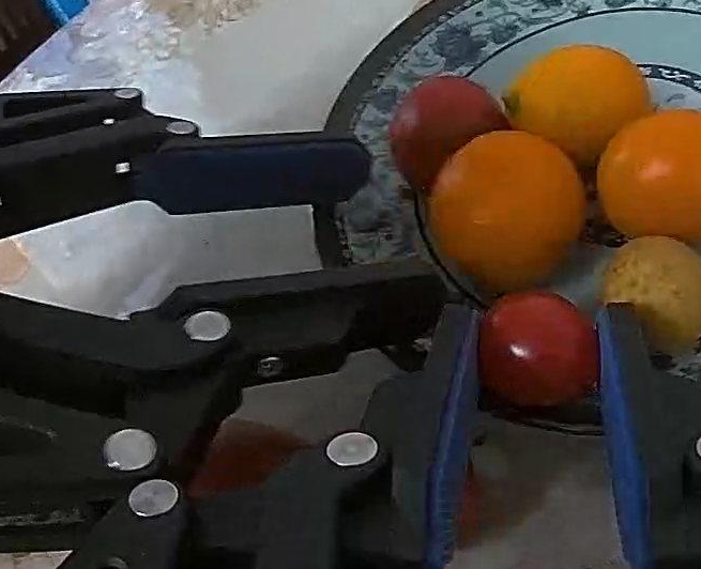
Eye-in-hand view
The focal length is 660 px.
Measured in 3D, the distance from point (642,439) to point (181,241) is 17 centimeters.
Measured in 3D, the distance from point (401,45) to point (426,230) is 7 centimeters.
Measured in 3D, the distance from point (659,296) to point (112,122) is 13 centimeters.
Between point (642,439) and point (181,241), the more distant from the lens is point (181,241).
The z-distance from the camera to point (507,94) is 16 centimeters.
